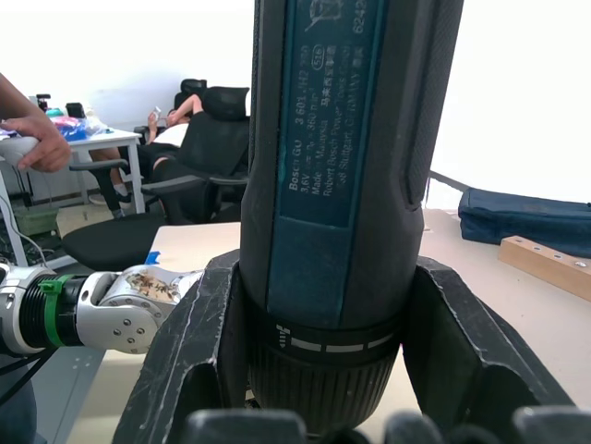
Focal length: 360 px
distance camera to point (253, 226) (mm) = 69
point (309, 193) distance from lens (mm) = 62
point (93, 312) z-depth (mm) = 258
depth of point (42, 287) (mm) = 264
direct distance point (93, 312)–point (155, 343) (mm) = 236
